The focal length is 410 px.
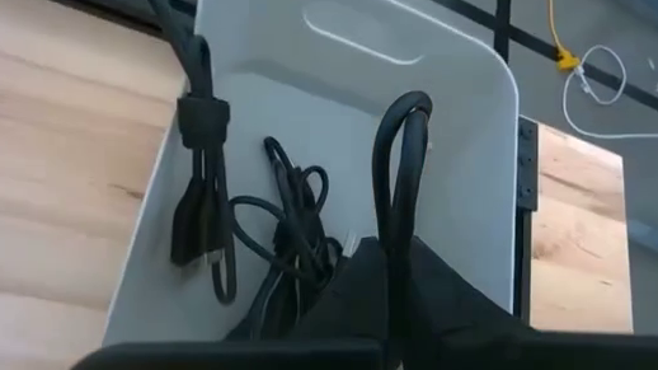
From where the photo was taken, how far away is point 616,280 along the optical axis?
285mm

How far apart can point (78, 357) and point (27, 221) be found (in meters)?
0.061

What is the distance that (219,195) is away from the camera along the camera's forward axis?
0.161 m

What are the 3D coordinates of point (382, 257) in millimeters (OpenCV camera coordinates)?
(12, 16, 90)

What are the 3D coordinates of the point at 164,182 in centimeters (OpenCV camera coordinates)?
(-6.6, -0.1, 16.6)

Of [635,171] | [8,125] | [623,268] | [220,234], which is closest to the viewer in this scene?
[220,234]

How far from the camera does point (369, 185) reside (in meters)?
0.235

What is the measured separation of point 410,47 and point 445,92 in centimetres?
3.0

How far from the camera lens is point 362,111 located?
0.799ft

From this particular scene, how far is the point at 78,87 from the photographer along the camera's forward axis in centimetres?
19.9

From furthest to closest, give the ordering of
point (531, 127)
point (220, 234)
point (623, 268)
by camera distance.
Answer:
point (623, 268), point (531, 127), point (220, 234)

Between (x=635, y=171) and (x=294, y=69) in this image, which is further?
(x=635, y=171)

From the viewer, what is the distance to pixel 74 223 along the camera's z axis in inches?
7.23

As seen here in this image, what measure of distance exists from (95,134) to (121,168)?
0.020 m

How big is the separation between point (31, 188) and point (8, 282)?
40mm

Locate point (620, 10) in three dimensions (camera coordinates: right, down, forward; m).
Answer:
(1.400, -0.836, 1.880)

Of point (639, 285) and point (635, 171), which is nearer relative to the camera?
point (639, 285)

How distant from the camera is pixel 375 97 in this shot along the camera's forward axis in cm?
23.1

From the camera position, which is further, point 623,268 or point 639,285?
point 639,285

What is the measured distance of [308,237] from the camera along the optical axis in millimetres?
191

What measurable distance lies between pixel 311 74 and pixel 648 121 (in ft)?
6.797

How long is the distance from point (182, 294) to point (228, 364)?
0.168 metres

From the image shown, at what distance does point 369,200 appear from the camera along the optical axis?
0.762 feet
